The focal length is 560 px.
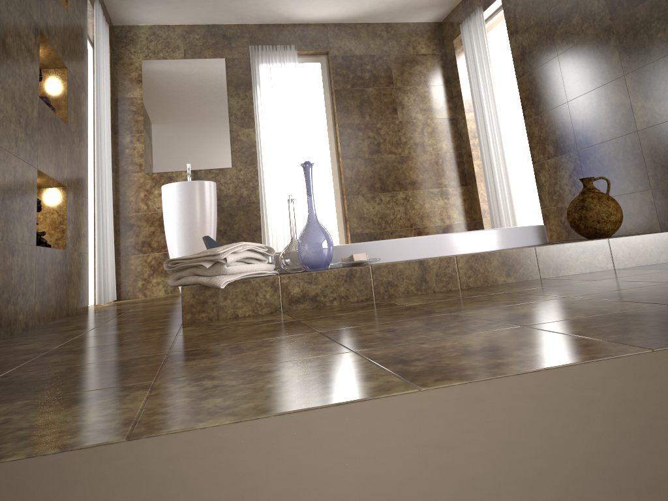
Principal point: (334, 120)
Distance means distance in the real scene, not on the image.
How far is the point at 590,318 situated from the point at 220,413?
0.75 meters

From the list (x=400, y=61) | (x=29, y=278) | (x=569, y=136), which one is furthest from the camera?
(x=400, y=61)

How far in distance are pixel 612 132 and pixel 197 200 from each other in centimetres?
316

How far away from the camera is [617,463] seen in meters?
0.41

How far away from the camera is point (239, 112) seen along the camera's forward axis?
5370 mm

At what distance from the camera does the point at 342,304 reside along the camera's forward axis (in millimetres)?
1969

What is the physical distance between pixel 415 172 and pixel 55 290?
3.54 m

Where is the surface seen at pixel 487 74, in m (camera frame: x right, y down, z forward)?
(1.39, -0.42, 5.09)

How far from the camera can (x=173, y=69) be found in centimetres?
533

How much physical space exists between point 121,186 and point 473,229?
334 centimetres

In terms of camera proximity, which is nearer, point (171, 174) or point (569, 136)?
point (569, 136)

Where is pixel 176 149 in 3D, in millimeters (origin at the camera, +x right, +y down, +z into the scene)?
(-1439, 264, 5151)

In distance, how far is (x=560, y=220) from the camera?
4221 millimetres

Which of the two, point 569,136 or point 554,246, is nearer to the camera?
point 554,246

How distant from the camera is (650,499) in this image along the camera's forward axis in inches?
13.9

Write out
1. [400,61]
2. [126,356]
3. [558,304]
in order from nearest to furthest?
[126,356], [558,304], [400,61]

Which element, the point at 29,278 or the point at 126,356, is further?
the point at 29,278

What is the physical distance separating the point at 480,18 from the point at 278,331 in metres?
4.30

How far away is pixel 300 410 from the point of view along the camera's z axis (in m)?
0.65

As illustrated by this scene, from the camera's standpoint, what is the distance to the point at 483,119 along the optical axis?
17.0 ft

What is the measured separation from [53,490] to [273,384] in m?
0.36

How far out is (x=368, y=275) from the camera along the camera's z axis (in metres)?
2.04

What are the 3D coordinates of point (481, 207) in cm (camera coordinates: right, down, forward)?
(142, 84, 543)
